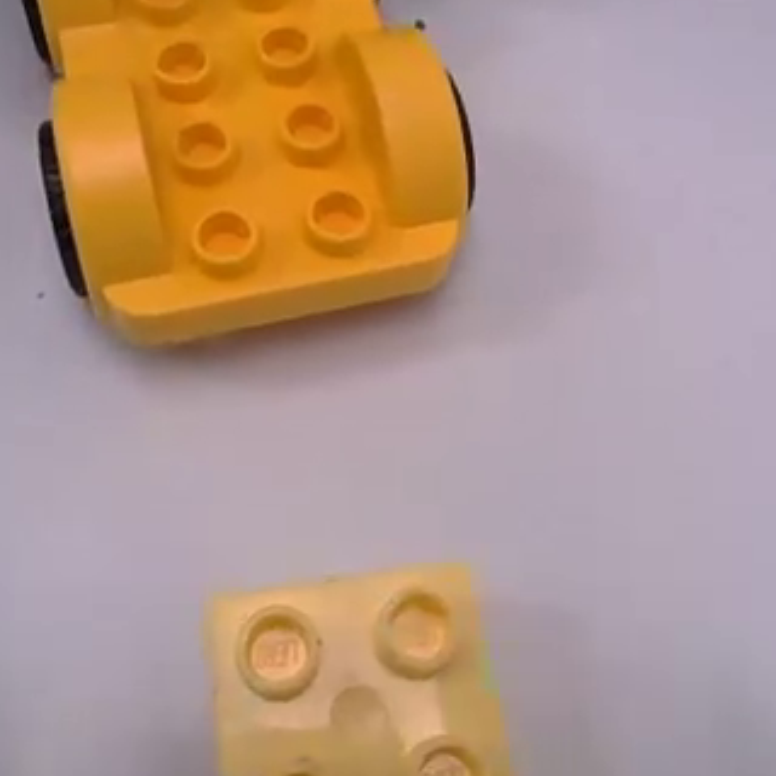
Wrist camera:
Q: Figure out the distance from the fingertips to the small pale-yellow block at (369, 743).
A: 1.4 centimetres
